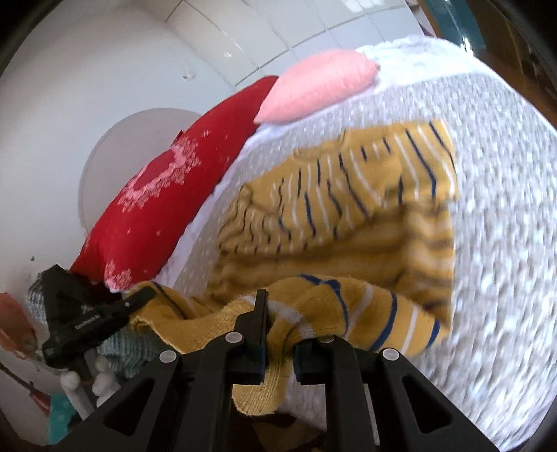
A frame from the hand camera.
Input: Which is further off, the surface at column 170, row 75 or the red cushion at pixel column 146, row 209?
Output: the surface at column 170, row 75
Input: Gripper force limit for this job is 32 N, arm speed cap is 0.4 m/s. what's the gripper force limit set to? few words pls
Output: 32 N
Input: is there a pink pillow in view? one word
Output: Yes
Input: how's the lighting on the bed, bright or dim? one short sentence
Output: The bed is brightly lit.
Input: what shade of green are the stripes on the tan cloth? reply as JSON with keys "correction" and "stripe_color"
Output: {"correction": "the stripes aren't green", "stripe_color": "dark blue and whitish"}
